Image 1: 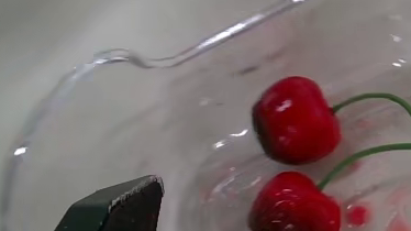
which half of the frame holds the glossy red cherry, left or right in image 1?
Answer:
Right
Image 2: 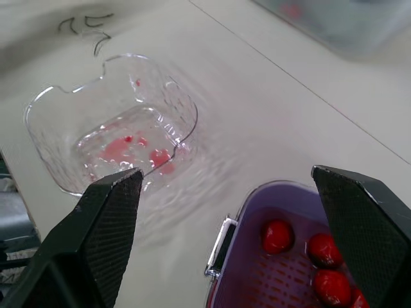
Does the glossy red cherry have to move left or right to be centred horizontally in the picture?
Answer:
Left
